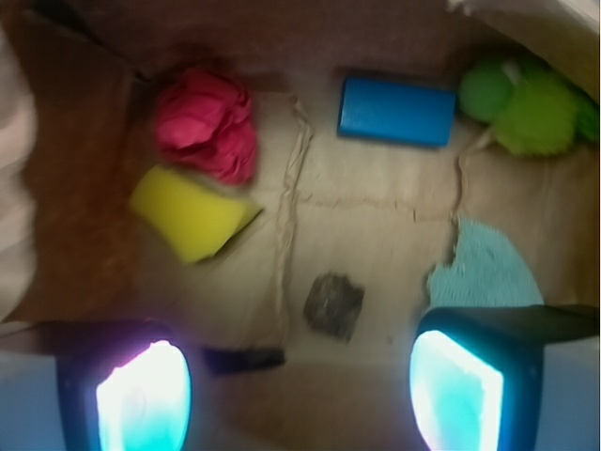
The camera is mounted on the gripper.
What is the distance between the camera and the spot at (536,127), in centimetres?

13.5 cm.

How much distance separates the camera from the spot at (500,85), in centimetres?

13.9 cm.

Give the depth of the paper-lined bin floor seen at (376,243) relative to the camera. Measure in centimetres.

19.1 cm.

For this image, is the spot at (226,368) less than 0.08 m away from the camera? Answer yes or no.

No.

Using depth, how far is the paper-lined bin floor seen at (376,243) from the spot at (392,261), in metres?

0.015 m.

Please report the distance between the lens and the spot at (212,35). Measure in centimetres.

15.3 cm.

